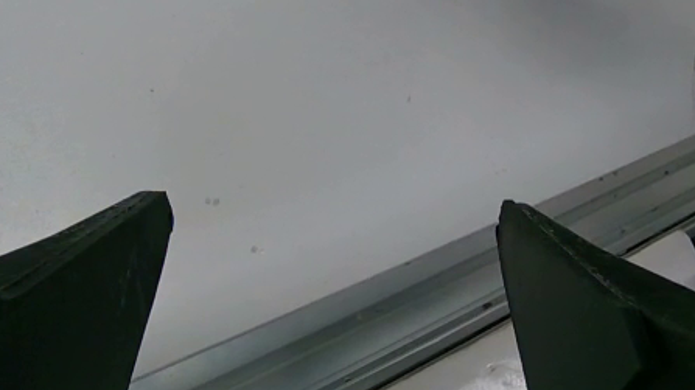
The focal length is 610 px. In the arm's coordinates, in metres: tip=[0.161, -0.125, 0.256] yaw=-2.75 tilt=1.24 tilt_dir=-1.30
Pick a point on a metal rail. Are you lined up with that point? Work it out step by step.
Metal rail: at (478, 260)
Going straight down, the gripper lands at: (205, 294)
Gap right in the image ≈ 0.193 m
Gap up in the image ≈ 0.033 m
Image right, in the arm's axes = (cos(yaw), sin(yaw)) = (cos(-2.75), sin(-2.75)) = (-0.924, -0.382)
Image up, in the arm's axes = (-sin(yaw), cos(yaw)) = (0.382, -0.924)
Move = gap right × image right + gap up × image up = 0.193 × (-0.924, -0.382) + 0.033 × (0.382, -0.924) = (-0.166, -0.104) m
New position = tip + move = (0.161, -0.125) + (-0.166, -0.104) = (-0.005, -0.229) m
Distance to move = √((-0.166)² + (-0.104)²) = 0.196 m
Lined up (within 0.02 m)? 0.196 ≥ 0.02, so no
